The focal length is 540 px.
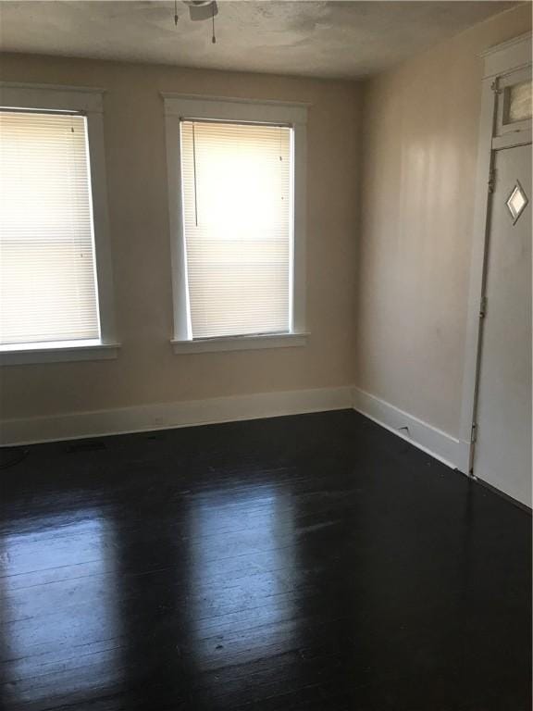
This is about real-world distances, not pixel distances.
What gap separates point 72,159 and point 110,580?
292 centimetres

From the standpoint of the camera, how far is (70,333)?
13.4 ft

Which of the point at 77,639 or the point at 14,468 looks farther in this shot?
the point at 14,468

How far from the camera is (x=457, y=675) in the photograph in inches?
74.5

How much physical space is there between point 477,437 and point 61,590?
2.51 metres

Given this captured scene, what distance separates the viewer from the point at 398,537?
2.78m

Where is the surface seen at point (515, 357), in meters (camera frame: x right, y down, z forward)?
(1.40, 0.01, 3.03)

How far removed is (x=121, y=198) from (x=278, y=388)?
79.1 inches

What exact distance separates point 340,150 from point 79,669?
159 inches

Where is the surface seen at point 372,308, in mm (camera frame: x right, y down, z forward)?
(898, -396, 4559)

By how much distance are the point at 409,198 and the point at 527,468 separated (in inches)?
80.5

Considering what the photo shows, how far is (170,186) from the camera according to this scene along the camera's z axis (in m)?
4.11

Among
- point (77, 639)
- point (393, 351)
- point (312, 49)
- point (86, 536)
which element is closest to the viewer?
point (77, 639)

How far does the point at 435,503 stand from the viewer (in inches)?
124

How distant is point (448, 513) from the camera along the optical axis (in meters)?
3.02

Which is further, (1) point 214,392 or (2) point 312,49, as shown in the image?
(1) point 214,392

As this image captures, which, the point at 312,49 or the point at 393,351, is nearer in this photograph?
the point at 312,49

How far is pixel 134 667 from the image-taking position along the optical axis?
1.95 meters

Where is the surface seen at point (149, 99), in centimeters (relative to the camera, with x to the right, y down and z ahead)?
(-86, -189, 397)

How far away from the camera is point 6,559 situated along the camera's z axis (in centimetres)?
261

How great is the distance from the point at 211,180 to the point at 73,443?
2.29 meters

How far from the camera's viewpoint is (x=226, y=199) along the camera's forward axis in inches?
168

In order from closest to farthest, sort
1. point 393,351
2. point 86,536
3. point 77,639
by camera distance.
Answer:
point 77,639 → point 86,536 → point 393,351
